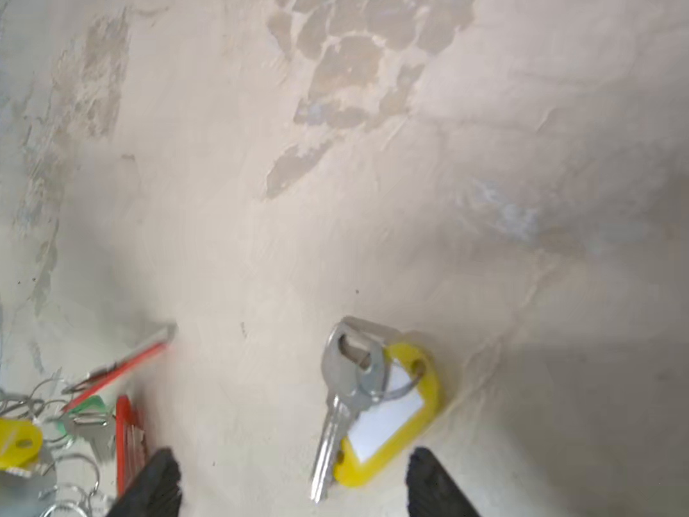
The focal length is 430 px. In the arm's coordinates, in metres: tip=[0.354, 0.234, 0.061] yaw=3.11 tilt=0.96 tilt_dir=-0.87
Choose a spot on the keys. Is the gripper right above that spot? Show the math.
Keys: pixel (370, 394)
Going straight down, the gripper lands at: (382, 440)
Error right in the image: about -0.003 m
Error up in the image: about 0.011 m
Image right, in the arm's axes = (cos(yaw), sin(yaw)) = (cos(3.11), sin(3.11)) = (-1.000, 0.032)
Image up, in the arm's axes = (-sin(yaw), cos(yaw)) = (-0.032, -1.000)
Move = error right * image right + error up * image up = -0.003 * (-1.000, 0.032) + 0.011 * (-0.032, -1.000) = (0.003, -0.011) m
Target = tip + move = (0.354, 0.234) + (0.003, -0.011) = (0.357, 0.223) m
Length of the move = sqrt(0.003^2 + (-0.011)^2) = 0.011 m
Lined up (within 0.02 m)? 0.011 < 0.02, so yes
